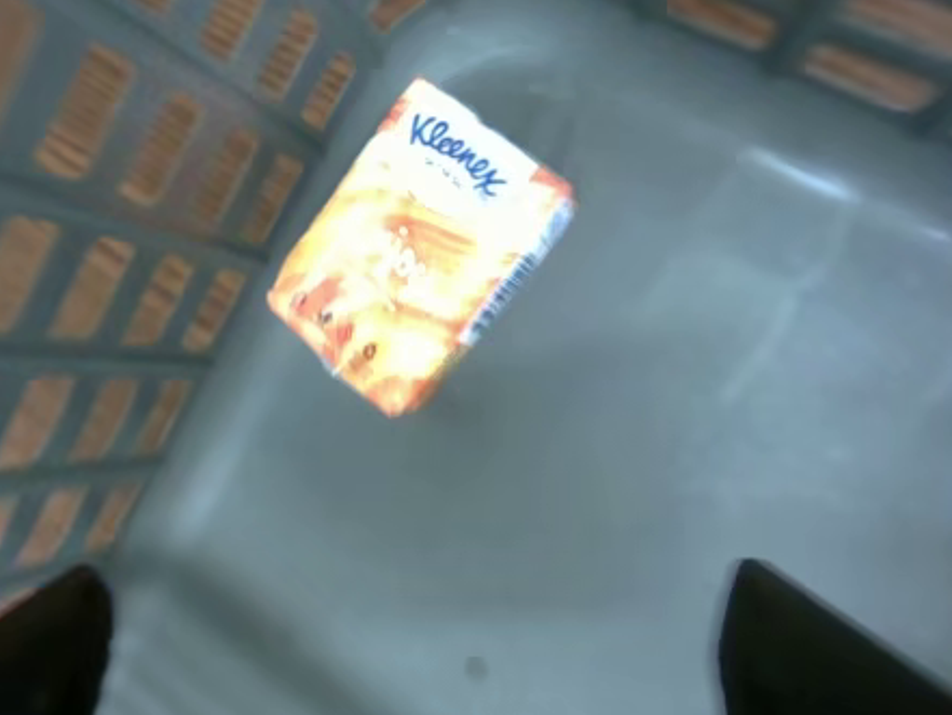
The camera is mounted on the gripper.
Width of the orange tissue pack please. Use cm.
5.3 centimetres
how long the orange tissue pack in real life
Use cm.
7.5 centimetres
